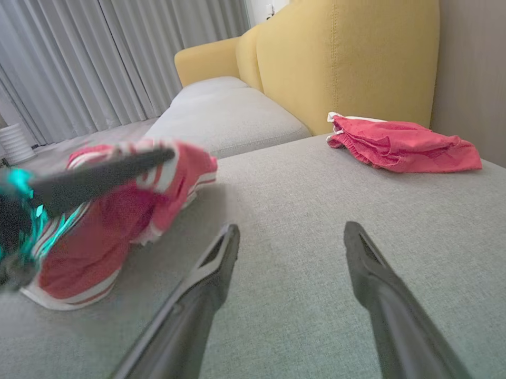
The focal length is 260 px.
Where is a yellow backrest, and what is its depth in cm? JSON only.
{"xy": [347, 50], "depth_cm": 59.2}
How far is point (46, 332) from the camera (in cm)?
21.0
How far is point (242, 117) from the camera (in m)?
0.833
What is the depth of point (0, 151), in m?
2.259
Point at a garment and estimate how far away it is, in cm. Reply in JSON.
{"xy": [394, 145], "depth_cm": 31.3}
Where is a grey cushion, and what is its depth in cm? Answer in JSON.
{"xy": [209, 120], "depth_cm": 86.3}
